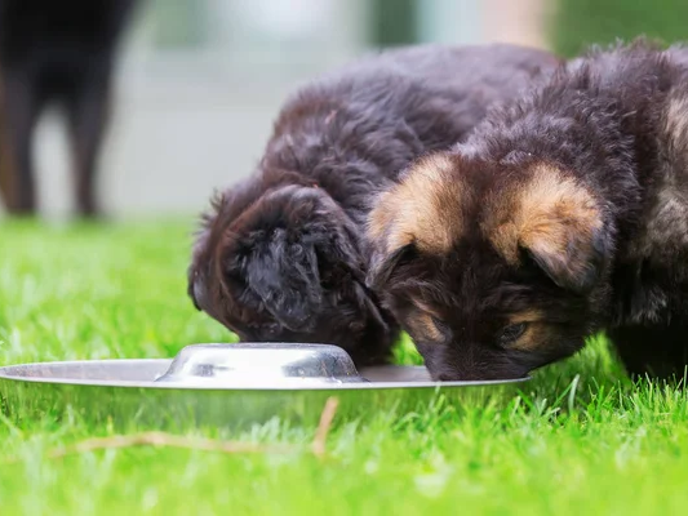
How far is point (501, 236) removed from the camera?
8.12 feet

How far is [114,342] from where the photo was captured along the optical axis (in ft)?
11.0

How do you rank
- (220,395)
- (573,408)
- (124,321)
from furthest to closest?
1. (124,321)
2. (573,408)
3. (220,395)

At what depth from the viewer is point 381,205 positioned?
2795 millimetres

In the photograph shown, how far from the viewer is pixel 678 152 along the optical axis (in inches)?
106

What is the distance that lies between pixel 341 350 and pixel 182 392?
0.62 metres

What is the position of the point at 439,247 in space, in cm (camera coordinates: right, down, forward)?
(22, -3, 257)

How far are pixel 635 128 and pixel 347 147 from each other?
2.81ft

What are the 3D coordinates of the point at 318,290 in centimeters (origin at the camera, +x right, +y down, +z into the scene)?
(-7, 9, 294)

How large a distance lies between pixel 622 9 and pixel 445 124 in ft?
20.9

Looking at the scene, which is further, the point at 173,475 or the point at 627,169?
the point at 627,169

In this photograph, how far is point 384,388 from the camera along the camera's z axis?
7.14 ft

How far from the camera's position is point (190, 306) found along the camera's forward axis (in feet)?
13.9

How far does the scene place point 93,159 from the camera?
25.0ft

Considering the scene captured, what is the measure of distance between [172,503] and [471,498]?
454 mm

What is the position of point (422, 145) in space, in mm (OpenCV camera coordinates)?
(234, -336, 3319)

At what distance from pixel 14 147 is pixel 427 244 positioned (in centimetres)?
544

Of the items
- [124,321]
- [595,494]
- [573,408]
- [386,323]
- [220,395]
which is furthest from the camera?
[124,321]

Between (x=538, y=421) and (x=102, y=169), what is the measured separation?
19.9 feet

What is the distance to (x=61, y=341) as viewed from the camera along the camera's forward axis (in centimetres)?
336

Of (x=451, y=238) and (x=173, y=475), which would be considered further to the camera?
(x=451, y=238)

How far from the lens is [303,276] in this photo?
292 centimetres

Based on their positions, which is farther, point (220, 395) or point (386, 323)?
point (386, 323)
